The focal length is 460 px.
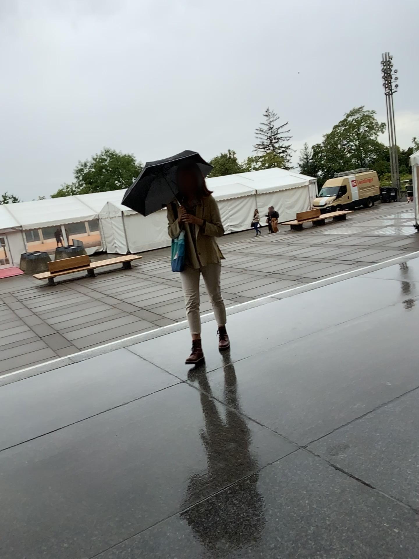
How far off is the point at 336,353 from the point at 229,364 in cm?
95

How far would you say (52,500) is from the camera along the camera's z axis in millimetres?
2406

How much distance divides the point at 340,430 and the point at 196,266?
1932 mm

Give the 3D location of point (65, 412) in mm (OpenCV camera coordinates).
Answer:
(-1080, 1005, 3461)

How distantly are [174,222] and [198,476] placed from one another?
2298 mm

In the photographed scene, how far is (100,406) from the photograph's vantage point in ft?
11.4

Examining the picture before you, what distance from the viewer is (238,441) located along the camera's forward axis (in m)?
2.70

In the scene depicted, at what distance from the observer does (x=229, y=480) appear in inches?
92.1

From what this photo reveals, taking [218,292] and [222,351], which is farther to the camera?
[218,292]

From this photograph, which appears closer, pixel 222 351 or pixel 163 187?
pixel 222 351

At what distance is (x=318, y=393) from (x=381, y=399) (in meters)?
0.41

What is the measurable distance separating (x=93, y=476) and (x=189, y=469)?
0.54m

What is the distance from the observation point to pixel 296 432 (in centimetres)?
269

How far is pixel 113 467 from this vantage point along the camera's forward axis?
262cm

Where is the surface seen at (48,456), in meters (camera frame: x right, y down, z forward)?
(-1.00, 1.10, 2.85)

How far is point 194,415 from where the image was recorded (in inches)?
123

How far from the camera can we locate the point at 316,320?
4.75m

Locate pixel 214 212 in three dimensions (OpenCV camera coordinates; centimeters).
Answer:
(3, -58, 410)

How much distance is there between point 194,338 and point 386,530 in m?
2.12

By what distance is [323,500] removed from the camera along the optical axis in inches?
82.4
